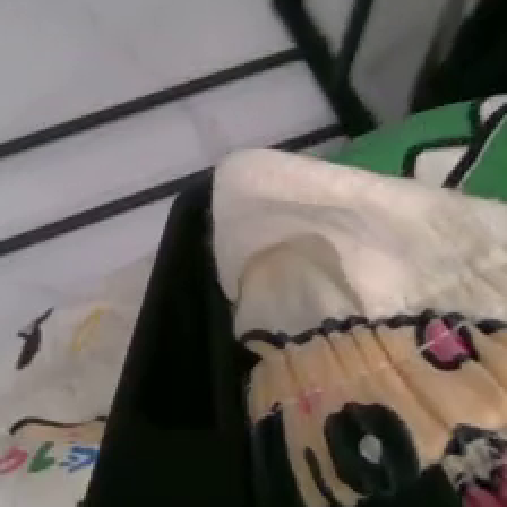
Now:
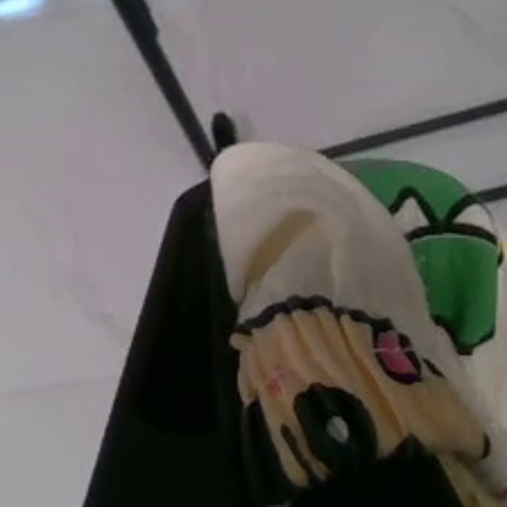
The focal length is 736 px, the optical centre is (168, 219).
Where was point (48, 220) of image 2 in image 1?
out of view
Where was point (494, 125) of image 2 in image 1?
[126, 128]
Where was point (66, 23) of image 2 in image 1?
out of view
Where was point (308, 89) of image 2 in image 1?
out of view
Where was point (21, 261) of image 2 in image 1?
out of view
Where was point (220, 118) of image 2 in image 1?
out of view
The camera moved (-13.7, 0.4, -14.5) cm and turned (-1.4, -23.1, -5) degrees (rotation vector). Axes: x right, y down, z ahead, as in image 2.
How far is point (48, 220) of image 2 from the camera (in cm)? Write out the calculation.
Same point in image 1: out of view, so can't triangulate
Depth by eye: about 132.1 cm
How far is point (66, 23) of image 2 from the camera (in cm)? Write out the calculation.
Same point in image 1: out of view, so can't triangulate
Depth by eye: about 153.9 cm
